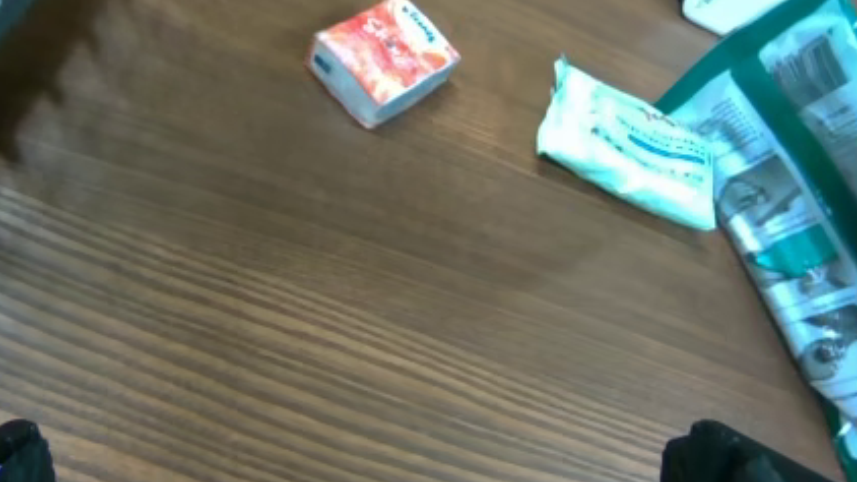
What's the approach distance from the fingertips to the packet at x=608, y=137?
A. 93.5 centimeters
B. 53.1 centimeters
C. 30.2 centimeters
C. 30.2 centimeters
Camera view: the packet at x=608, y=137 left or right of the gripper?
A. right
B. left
A. right
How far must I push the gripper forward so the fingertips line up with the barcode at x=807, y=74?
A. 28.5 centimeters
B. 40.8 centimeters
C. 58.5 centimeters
A. 28.5 centimeters
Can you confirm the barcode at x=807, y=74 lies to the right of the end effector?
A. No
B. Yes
B. Yes
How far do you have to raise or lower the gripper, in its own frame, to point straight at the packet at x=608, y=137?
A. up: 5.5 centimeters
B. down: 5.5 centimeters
B. down: 5.5 centimeters
